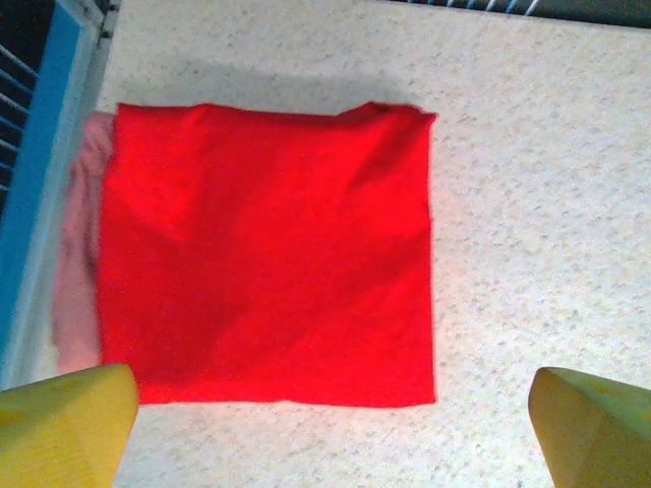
Depth comparison between the dusty pink t-shirt at (76, 268) and the spot at pixel (524, 205): which is farther?
spot at pixel (524, 205)
Which is closer: the red t-shirt at (269, 255), the spot at pixel (609, 222)?
red t-shirt at (269, 255)
Which one's further back, the spot at pixel (467, 172) or the spot at pixel (584, 452)?
spot at pixel (467, 172)
What's the camera depth reading for the spot at pixel (12, 149) (millimeters)? Digits only.
345
